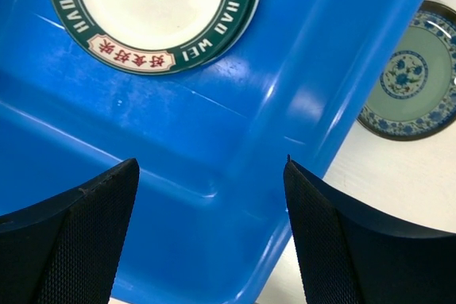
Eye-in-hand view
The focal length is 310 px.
Give the along-axis distance from the fingertip plane to the small teal plate at 416,73. Tell me briefly.
=> Estimated 18.9 centimetres.
Please report the left/right offset of the small teal plate at 416,73 from the gripper. Tell me briefly.
=> 22.3 centimetres right.
